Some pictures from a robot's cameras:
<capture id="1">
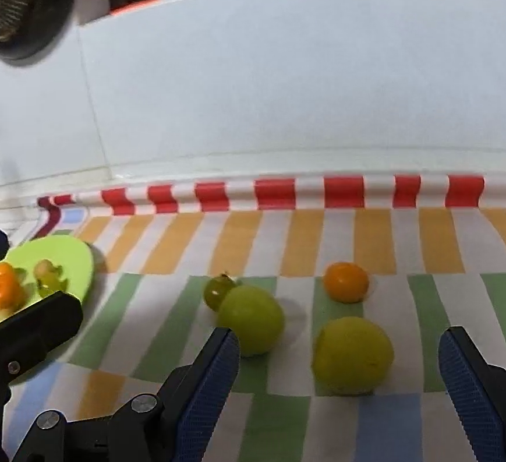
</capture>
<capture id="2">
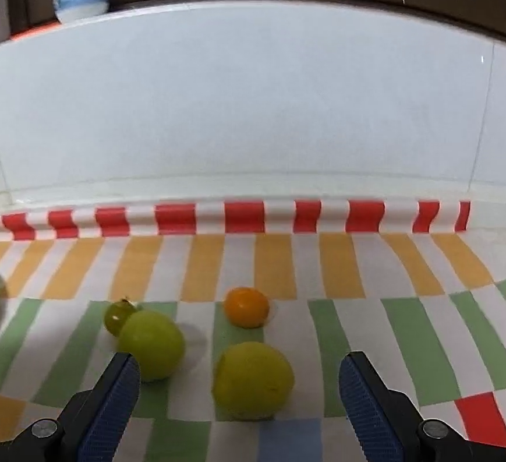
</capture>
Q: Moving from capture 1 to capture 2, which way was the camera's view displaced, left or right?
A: right
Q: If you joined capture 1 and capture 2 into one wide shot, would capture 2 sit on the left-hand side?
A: no
